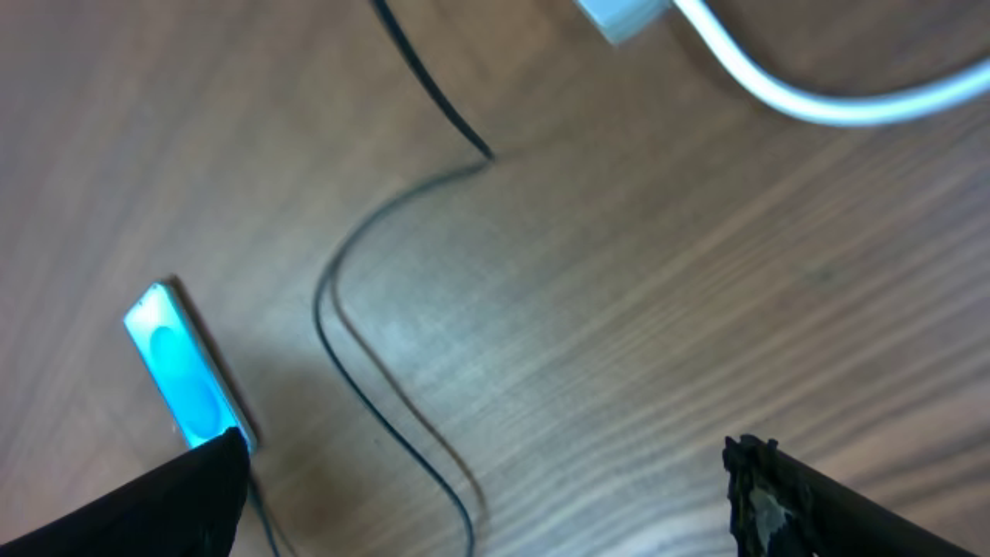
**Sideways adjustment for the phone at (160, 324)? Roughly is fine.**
For the phone at (160, 324): 25 cm to the left.

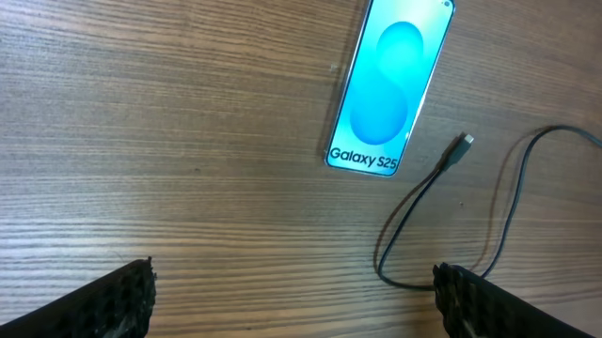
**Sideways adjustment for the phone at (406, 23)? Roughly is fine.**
For the phone at (406, 23): 8 cm to the right.

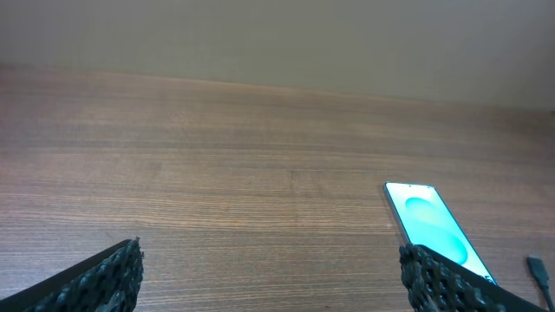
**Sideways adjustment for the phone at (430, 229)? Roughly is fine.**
For the phone at (430, 229): 17 cm to the right.

